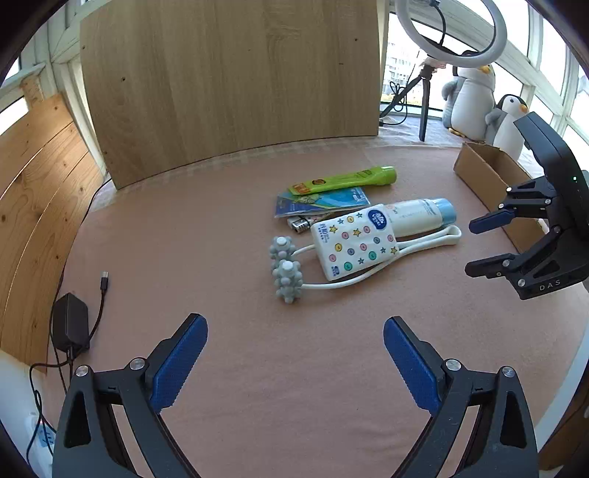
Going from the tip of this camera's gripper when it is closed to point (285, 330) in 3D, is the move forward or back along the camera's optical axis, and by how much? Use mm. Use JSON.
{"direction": "forward", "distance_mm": 68}

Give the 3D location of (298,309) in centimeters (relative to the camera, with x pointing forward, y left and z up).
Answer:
(20.9, -0.4, -5.6)

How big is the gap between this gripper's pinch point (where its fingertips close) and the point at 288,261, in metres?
0.074

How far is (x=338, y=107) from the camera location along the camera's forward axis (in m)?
0.383

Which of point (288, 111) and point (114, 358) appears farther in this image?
point (288, 111)

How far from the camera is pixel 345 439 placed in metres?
0.135

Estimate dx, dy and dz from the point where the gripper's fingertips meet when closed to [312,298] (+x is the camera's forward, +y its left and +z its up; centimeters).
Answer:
(8.5, -1.8, -1.1)

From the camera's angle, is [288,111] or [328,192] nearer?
[328,192]

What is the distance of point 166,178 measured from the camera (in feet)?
1.186

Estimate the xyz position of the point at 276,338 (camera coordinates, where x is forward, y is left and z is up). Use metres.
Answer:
(0.194, 0.016, -0.080)

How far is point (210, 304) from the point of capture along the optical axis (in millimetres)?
216

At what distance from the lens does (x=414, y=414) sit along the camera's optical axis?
140 millimetres

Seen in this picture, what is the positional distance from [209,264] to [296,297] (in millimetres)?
105

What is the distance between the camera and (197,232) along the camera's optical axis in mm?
273

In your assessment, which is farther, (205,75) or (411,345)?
(205,75)

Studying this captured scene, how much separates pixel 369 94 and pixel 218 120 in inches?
12.00

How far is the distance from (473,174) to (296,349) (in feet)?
1.402

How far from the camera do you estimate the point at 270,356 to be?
0.603 ft

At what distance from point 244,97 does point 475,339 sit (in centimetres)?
49.1

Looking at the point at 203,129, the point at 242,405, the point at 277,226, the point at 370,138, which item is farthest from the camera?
the point at 370,138

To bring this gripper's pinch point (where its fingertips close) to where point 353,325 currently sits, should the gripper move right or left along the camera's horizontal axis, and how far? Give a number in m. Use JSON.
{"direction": "right", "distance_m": 0.055}

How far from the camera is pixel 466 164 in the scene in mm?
326

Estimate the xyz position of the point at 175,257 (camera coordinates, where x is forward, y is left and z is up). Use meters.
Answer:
(0.252, 0.146, -0.010)

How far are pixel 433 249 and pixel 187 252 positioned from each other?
0.983ft

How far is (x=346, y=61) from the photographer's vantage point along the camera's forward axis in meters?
0.318

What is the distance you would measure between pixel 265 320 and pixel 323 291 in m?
0.063

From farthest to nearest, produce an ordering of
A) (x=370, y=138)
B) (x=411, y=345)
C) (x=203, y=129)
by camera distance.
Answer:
(x=370, y=138) → (x=203, y=129) → (x=411, y=345)
